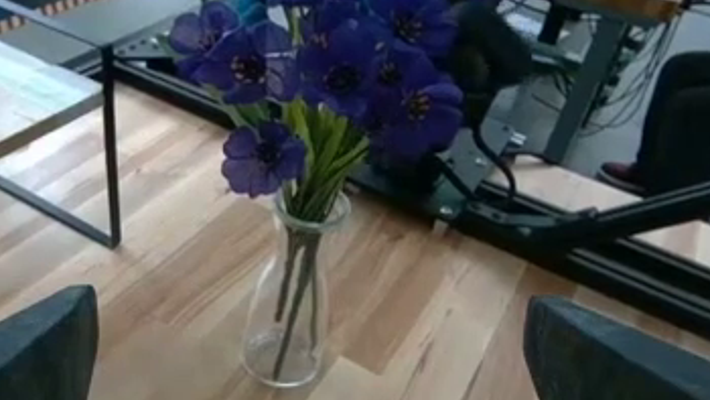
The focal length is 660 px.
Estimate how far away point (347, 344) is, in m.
0.497
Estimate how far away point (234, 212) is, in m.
0.610
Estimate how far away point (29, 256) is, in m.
0.534
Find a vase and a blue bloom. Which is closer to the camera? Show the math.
Vase: pixel (285, 336), depth ≈ 44.9 cm
Blue bloom: pixel (262, 165), depth ≈ 27.7 cm
Comparison: 27.7 < 44.9
Answer: blue bloom
